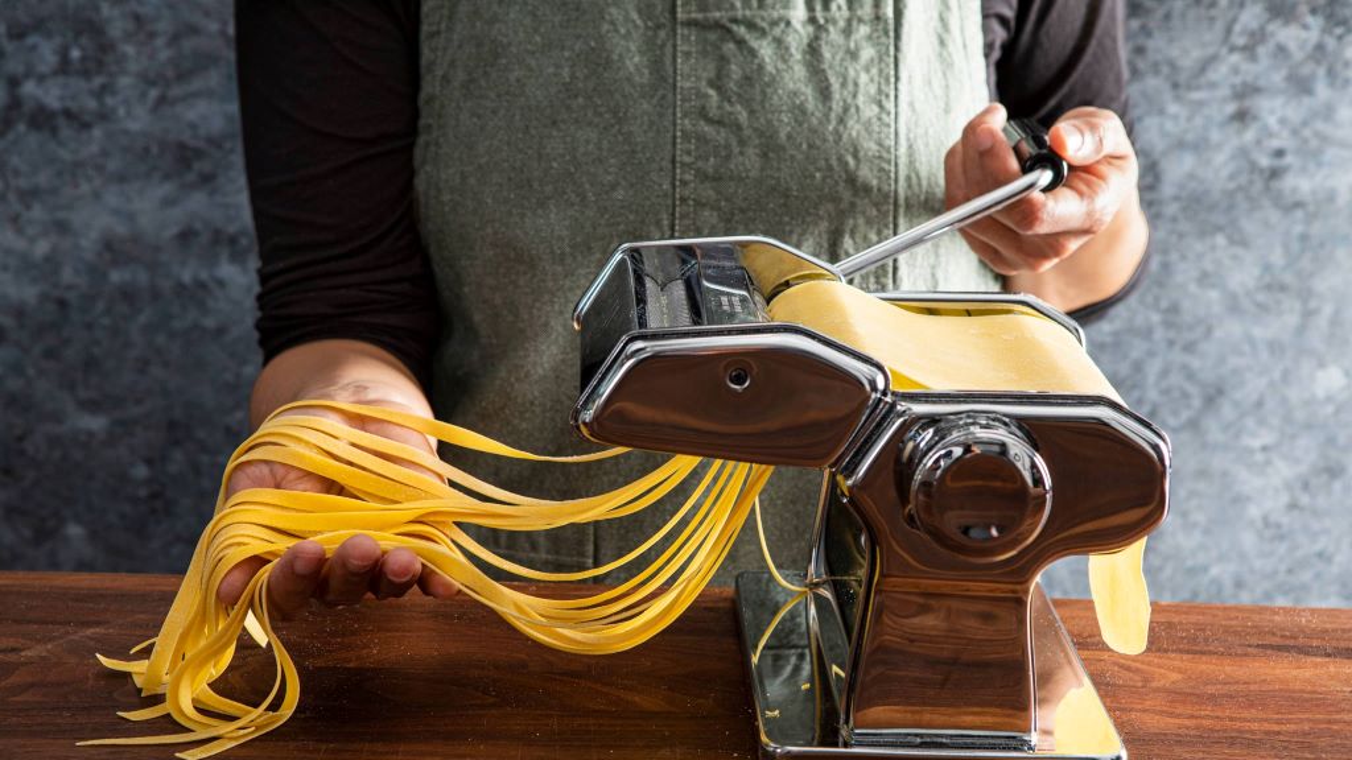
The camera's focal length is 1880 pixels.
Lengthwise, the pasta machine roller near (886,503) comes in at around 23 cm.
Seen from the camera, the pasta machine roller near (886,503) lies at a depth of 61 cm.
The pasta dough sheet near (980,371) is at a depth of 62 cm.
